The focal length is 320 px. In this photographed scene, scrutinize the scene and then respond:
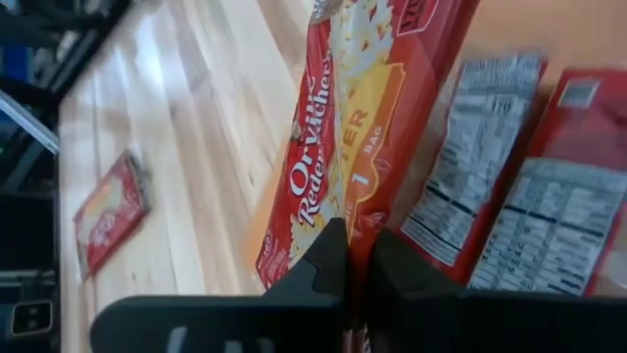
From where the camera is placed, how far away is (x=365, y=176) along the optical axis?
87mm

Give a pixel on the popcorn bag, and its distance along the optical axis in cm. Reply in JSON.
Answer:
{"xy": [367, 117], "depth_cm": 8.9}

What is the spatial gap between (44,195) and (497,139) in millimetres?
766

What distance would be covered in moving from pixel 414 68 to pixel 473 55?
0.132m

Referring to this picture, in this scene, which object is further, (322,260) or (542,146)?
(542,146)

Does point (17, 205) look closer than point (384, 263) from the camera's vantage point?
No

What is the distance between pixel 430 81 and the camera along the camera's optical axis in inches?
3.13

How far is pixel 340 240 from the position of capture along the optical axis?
0.087m

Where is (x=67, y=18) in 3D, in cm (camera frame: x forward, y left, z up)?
(56.4, 44.2, 28.6)

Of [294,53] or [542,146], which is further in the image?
[294,53]

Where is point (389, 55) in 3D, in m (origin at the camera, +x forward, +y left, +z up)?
(0.089, -0.021, 0.034)

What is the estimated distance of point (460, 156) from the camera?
153 mm

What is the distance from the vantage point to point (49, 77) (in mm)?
637

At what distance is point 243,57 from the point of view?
0.356 m

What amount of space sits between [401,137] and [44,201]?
753mm

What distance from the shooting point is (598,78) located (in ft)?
0.463

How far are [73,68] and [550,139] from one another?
30.41 inches

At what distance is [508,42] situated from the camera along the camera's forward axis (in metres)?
0.176
